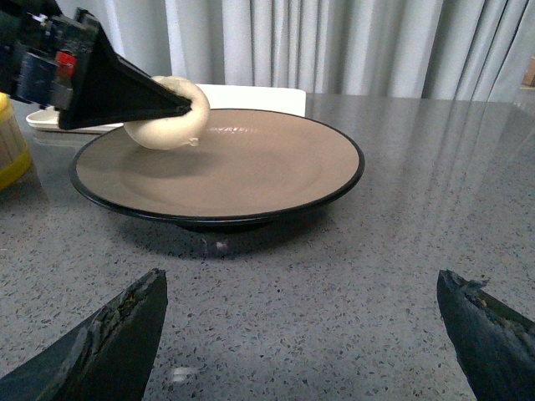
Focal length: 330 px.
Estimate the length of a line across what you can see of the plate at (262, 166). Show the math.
Real size ≈ 20.3 cm
Edges: (70, 172), (363, 163)
Size in pixels = sqrt((363 - 70)^2 + (172 - 163)^2) = 293 px
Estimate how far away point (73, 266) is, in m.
0.21
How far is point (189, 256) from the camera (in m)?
0.23
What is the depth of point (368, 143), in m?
0.43
